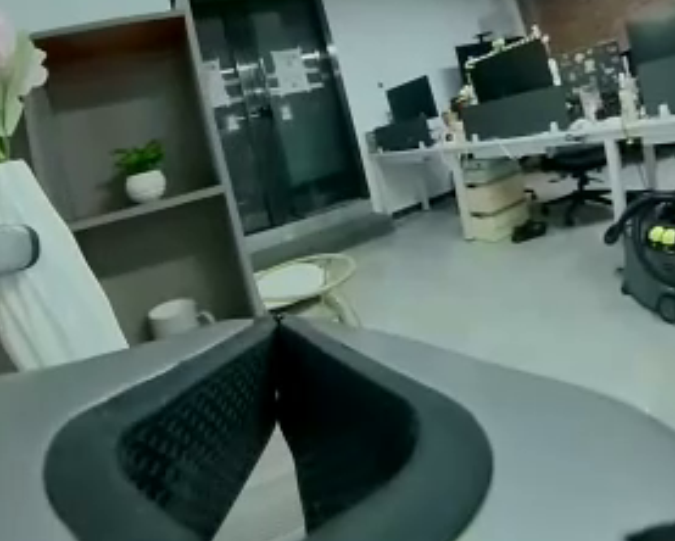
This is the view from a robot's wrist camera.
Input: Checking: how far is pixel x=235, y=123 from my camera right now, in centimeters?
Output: around 302.6 cm
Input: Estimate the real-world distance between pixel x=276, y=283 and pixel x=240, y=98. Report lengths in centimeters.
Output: around 239.0 cm
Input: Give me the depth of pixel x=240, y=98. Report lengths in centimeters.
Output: around 297.7 cm
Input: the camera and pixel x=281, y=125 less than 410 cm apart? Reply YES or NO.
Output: YES
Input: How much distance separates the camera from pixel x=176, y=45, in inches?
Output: around 20.3 in
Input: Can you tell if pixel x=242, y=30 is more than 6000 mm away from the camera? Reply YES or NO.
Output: NO
